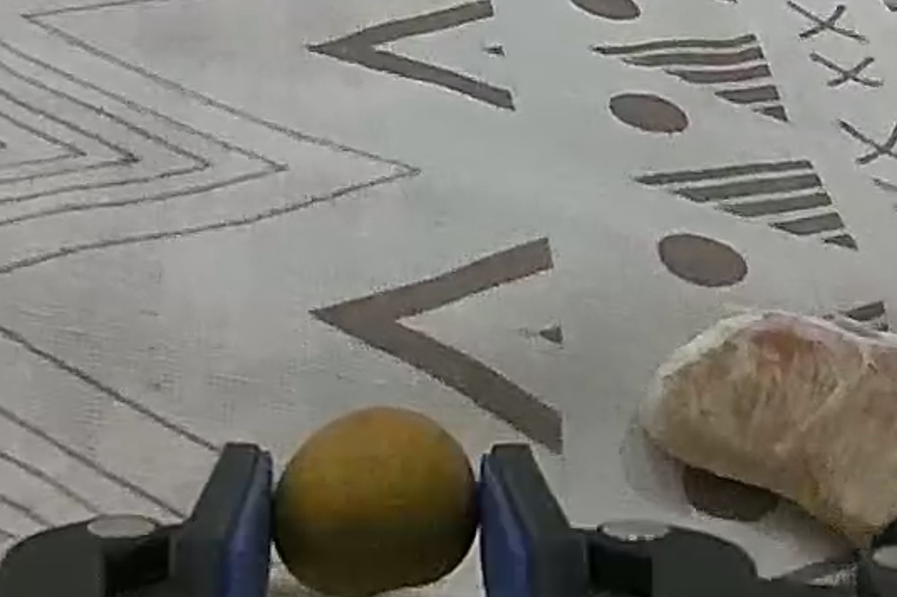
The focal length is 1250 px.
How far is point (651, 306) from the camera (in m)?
0.225
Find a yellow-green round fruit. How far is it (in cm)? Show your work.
Position in the image: (373, 500)
Edge pixels: (374, 408), (374, 594)
Size in the image = 594 - 408 = 186 px
True size ≈ 2.2 cm
Depth = focal length * true size / size in the image = 1250 * 2.2 / 186 = 14.8 cm
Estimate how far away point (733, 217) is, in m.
0.251
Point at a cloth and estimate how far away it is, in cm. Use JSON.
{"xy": [176, 69], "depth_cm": 26.0}
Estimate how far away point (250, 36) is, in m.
0.274
